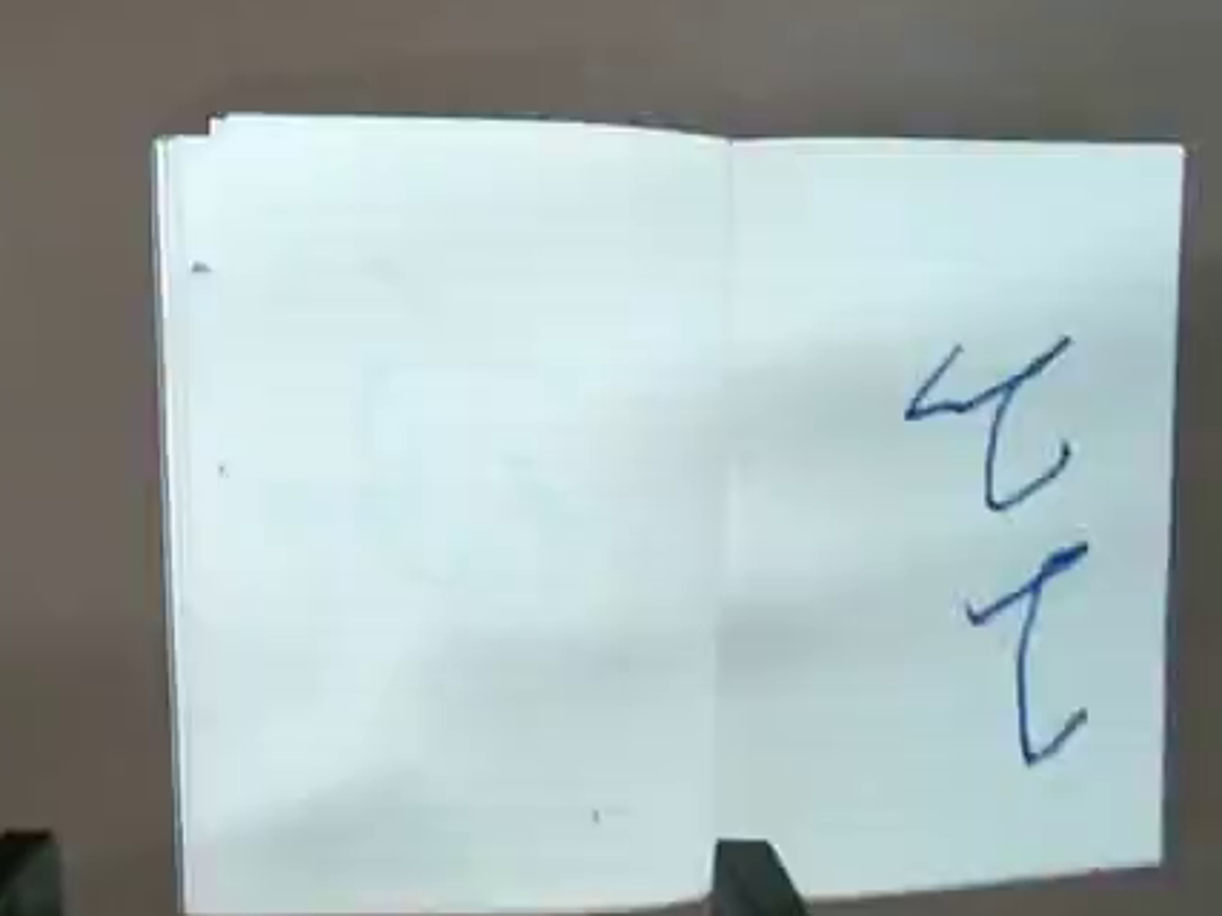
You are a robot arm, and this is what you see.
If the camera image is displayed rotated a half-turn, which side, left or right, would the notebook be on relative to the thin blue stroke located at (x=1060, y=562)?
right

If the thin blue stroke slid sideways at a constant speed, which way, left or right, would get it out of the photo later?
left

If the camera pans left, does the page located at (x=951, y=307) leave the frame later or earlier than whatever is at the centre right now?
earlier

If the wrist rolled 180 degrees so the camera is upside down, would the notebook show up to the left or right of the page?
right

